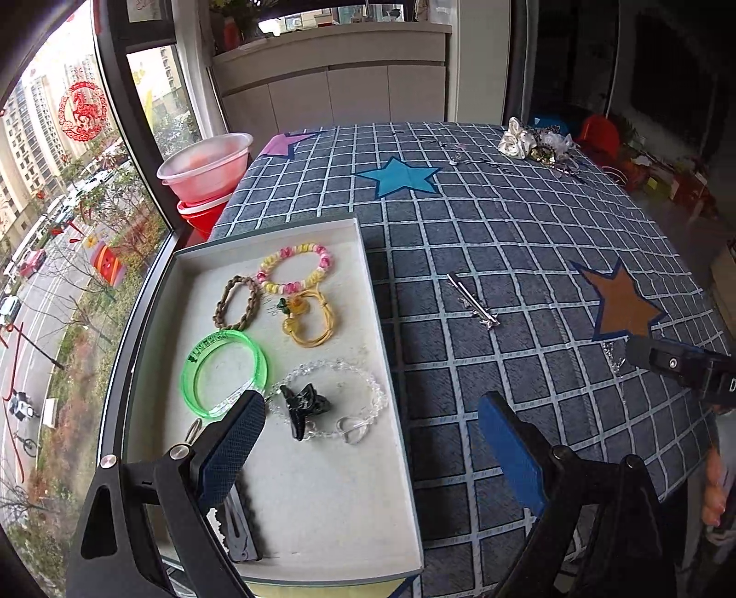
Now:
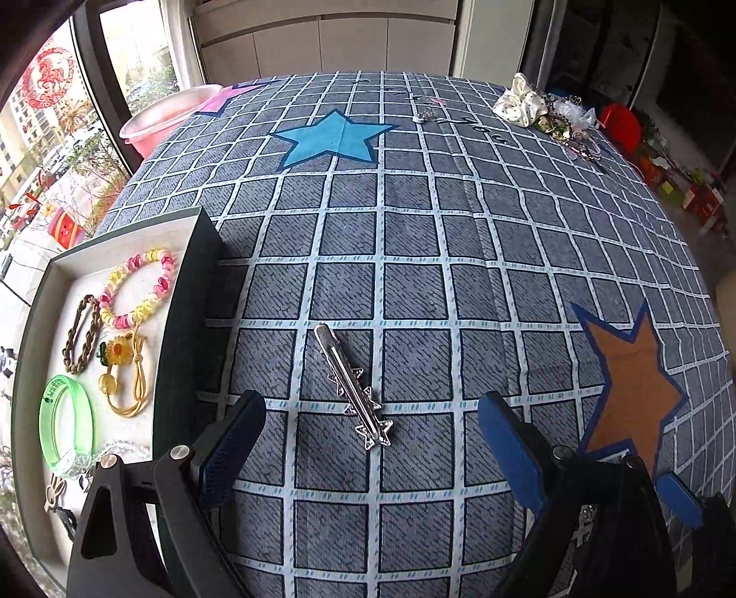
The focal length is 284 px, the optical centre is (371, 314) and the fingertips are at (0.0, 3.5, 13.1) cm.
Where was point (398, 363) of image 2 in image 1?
[489, 290]
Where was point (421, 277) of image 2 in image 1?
[487, 252]
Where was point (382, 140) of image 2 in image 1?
[436, 178]
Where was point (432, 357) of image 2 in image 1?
[505, 287]
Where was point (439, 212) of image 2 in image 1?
[486, 220]
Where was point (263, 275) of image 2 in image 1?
[399, 256]
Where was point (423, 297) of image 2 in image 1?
[492, 261]
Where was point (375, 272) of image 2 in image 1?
[463, 251]
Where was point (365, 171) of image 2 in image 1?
[436, 198]
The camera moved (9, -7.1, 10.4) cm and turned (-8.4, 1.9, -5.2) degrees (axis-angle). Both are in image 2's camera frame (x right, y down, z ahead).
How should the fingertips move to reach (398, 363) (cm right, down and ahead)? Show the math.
Same point in image 1: (489, 290)
Lens distortion: small
Corrected for the turn = (489, 290) rotated by (8.4, -1.9, 5.2) degrees = (484, 258)
Parallax in y = 258 - 363 = -105 px
Pixels from centre = 258 - 314 = -56 px
Depth = (focal length × move down - pixels from centre × move ahead) / parallax = (284 × (-7.1) - (-56) × 10.4) / (-105) = (-2016.4 - (-582.4)) / (-105) = -1434 / (-105) = 13.7 cm
Right of the camera = (x - centre x) × depth / focal length = (398 - 371) × 13.7 / 284 = 1.3 cm
Down from the camera = (y - centre y) × depth / focal length = (363 - 314) × 13.7 / 284 = 2.4 cm
From the fingertips = (right, down, depth) - fingertips = (1.3, 2.4, 13.7) - (0.0, 3.5, 13.1) = (1.3, -1.1, 0.6) cm
If I closed now, would that point be between the fingertips? maybe
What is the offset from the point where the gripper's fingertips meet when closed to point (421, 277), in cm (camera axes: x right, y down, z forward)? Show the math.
Same point in image 1: (487, 252)
Lens distortion: too large to triangulate
Depth ≈ 16.1 cm
Right of the camera = (x - centre x) × depth / focal length = (421 - 371) × 16.1 / 284 = 2.8 cm
Down from the camera = (y - centre y) × depth / focal length = (277 - 314) × 16.1 / 284 = -2.1 cm
From the fingertips = (right, down, depth) - fingertips = (2.8, -2.1, 16.1) - (0.0, 3.5, 13.1) = (2.8, -5.6, 3.0) cm
If I closed now, would that point be between the fingertips? no
